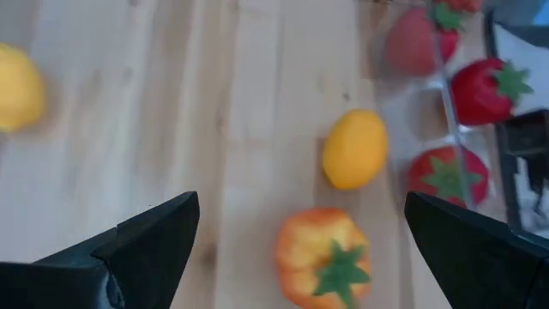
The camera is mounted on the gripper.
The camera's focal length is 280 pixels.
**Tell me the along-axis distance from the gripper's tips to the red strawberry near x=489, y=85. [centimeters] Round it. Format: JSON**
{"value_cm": 17}

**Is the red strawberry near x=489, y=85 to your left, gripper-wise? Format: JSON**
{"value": false}

